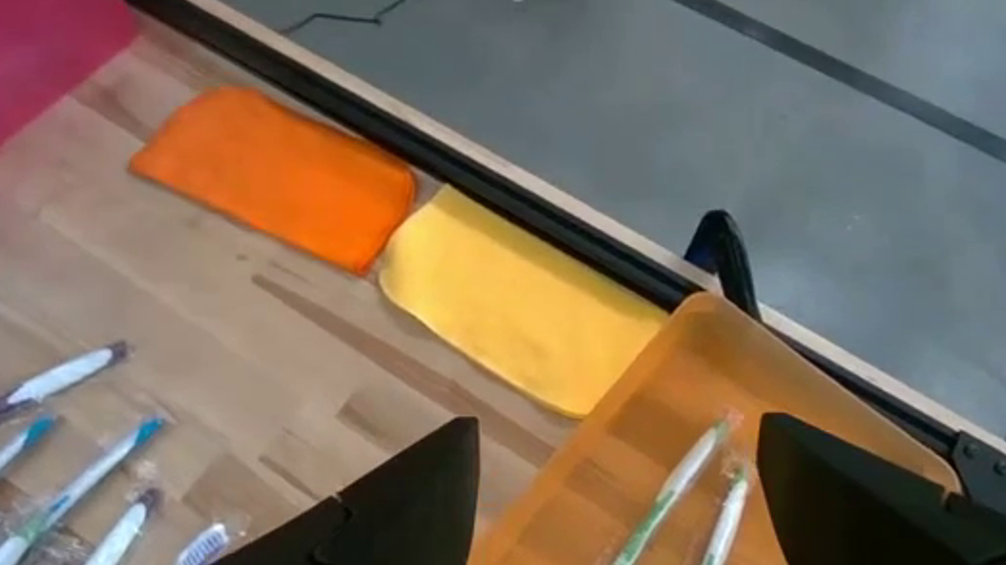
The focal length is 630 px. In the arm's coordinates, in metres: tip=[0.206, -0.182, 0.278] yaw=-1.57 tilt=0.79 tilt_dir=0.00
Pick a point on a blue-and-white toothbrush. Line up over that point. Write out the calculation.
Blue-and-white toothbrush: pixel (43, 525)
Where the gripper would land: (586, 560)
Error right in the image ~ -0.315 m
Error up in the image ~ 0.015 m
Image right, in the arm's axes = (cos(yaw), sin(yaw)) = (cos(-1.57), sin(-1.57)) = (0.001, -1.000)
Image up, in the arm's axes = (-sin(yaw), cos(yaw)) = (1.000, 0.001)
Move = error right * image right + error up * image up = -0.315 * (0.001, -1.000) + 0.015 * (1.000, 0.001) = (0.015, 0.315) m
Target = tip + move = (0.206, -0.182) + (0.015, 0.315) = (0.221, 0.133) m
Length of the move = sqrt(0.015**2 + 0.315**2) = 0.315 m
Lined up already (within 0.02 m)? 0.315 >= 0.02, so no
